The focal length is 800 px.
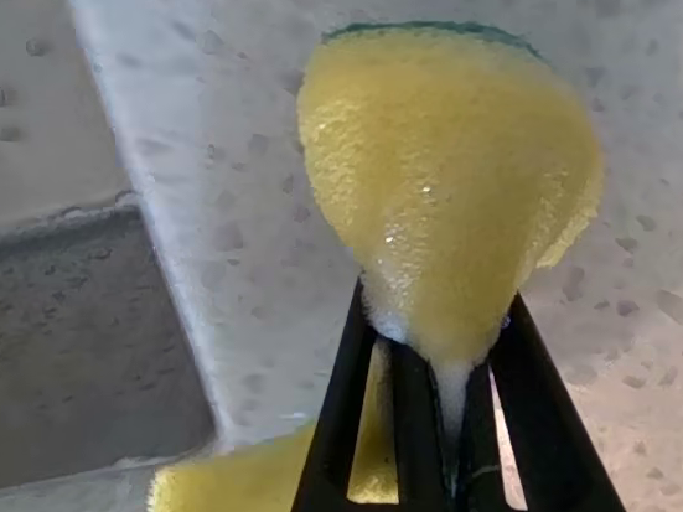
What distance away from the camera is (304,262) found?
0.131 metres

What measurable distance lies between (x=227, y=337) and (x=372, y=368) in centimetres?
4.1

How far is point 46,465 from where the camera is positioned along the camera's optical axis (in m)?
0.172

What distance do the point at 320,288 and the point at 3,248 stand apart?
0.812 ft

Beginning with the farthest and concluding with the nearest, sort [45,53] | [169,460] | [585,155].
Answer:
[45,53] → [169,460] → [585,155]

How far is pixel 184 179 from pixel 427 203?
0.045m

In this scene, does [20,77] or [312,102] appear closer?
[312,102]

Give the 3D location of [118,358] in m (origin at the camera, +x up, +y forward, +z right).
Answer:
(-0.027, 0.213, -0.060)

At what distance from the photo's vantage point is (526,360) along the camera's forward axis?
9.9 cm

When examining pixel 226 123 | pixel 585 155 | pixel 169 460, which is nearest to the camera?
pixel 585 155

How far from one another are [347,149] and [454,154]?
0.045 ft

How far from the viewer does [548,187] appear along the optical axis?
0.102m

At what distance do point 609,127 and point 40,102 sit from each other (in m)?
0.265

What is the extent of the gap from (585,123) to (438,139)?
0.069 feet

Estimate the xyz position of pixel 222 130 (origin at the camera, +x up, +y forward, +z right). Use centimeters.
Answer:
(1.9, 12.5, -1.9)

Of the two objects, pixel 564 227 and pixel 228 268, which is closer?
pixel 564 227

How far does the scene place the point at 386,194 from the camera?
4.02 inches

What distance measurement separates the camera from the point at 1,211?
337mm

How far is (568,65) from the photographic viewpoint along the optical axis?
0.119 meters

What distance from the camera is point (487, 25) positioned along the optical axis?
11.8cm

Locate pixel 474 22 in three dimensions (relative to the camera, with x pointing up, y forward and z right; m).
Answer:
(0.034, 0.118, 0.019)

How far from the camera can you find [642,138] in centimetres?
12.2

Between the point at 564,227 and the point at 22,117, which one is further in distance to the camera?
the point at 22,117
